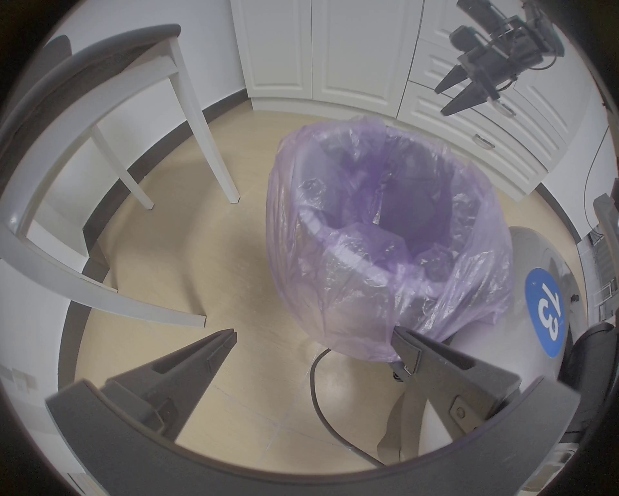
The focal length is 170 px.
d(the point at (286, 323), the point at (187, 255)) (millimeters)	310
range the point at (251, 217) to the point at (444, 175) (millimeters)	419
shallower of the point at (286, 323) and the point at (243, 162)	point at (286, 323)
